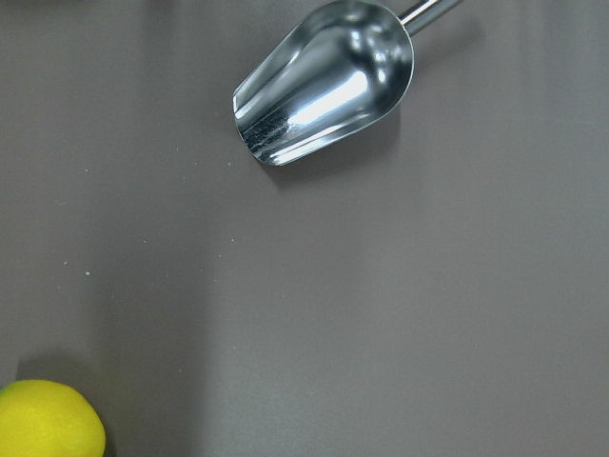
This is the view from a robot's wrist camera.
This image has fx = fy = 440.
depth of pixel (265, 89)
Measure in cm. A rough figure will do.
35 cm
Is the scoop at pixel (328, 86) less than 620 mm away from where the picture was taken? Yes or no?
yes
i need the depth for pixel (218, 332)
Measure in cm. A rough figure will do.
36 cm
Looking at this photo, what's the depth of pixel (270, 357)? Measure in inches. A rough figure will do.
14 in
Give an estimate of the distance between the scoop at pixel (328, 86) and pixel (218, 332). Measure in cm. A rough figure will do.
22 cm
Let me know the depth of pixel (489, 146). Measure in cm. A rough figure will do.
37 cm
